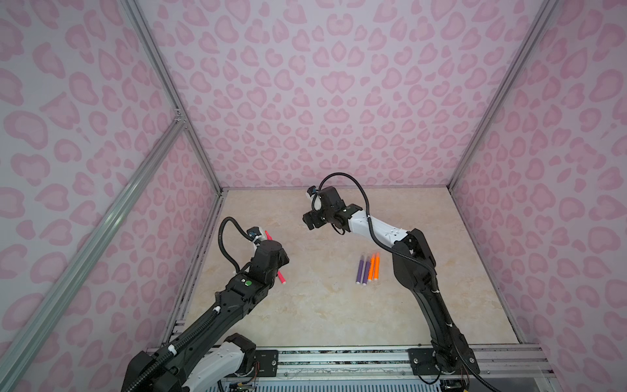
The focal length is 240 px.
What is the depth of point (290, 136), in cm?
105.3
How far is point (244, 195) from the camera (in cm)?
121.4
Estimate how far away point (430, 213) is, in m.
1.13
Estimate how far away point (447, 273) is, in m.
0.94
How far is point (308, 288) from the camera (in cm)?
90.9
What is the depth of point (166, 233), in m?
0.87
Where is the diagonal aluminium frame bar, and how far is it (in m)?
(174, 131), 0.871 m
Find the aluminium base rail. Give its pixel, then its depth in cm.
(288, 364), 76.0 cm
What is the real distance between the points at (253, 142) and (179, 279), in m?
0.64
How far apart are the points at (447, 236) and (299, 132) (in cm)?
77.1
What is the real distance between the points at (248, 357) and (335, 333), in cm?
28.9
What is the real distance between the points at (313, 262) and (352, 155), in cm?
51.4
